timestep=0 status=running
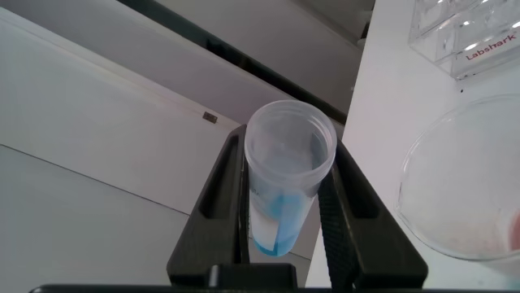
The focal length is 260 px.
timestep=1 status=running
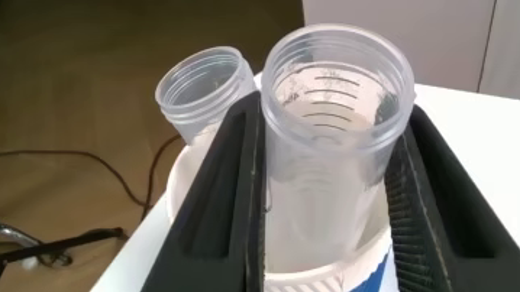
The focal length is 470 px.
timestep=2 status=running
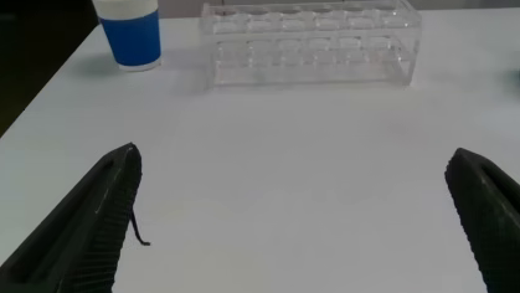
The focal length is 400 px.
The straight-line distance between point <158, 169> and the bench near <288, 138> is 12.6 centimeters.
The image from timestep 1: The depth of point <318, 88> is 12.0 centimeters.
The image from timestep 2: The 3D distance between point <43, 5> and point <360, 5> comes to 331.2 centimeters.
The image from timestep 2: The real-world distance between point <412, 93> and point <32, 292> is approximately 44.6 centimeters.
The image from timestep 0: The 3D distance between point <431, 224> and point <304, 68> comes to 148.6 centimeters.
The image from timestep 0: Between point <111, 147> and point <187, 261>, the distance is 89.3 centimeters.
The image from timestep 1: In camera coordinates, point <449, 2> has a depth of 92.8 centimeters.
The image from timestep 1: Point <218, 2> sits 200.8 centimeters from the camera.
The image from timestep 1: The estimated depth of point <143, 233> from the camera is 25.5 centimeters.
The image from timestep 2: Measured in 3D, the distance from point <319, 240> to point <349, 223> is 2.8 centimeters.
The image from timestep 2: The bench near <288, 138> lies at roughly 38.9 centimeters from the camera.
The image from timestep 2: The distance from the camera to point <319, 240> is 28.6 centimeters.
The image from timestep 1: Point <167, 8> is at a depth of 204.5 centimeters.
